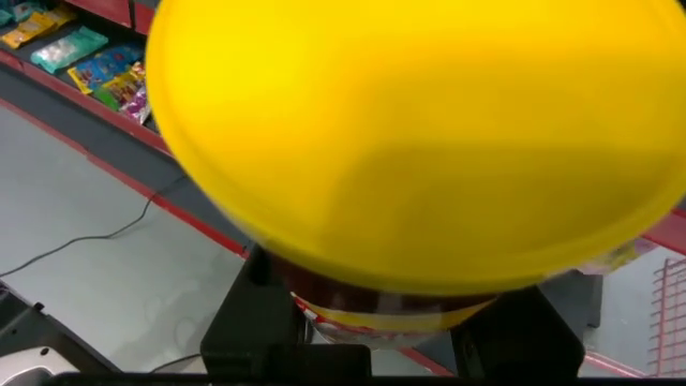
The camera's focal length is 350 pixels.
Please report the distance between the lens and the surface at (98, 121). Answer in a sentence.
Seen from the camera, the surface at (98, 121) lies at a depth of 1.52 meters.
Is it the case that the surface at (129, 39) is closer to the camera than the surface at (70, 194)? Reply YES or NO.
YES
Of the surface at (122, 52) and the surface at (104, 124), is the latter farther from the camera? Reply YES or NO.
YES
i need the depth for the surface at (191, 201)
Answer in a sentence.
Measured from the camera, the surface at (191, 201) is 1.29 meters away.
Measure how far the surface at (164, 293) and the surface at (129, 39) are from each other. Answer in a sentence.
distance from the surface at (164, 293) to the surface at (129, 39) is roughly 0.89 meters
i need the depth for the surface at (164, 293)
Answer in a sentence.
Looking through the camera, the surface at (164, 293) is about 1.23 meters away.
